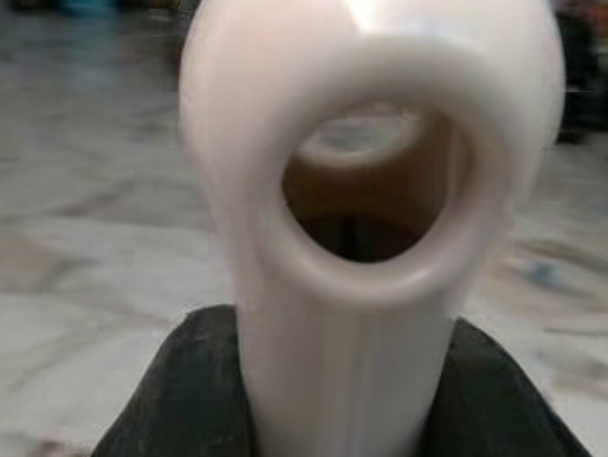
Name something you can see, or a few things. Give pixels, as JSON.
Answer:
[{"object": "broom handle", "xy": [362, 252]}]

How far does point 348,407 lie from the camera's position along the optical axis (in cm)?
6.6

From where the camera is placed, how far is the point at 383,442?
0.070 meters

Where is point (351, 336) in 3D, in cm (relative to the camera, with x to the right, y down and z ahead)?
(0.4, 0.9, 6.1)

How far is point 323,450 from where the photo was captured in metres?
0.069

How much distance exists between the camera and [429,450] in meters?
0.076

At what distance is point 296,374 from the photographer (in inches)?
2.53

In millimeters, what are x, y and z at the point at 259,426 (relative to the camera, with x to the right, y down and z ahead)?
(-5, 20, 70)

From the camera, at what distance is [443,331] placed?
0.066 metres

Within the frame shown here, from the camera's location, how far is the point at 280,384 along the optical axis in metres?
0.066

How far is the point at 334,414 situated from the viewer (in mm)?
66
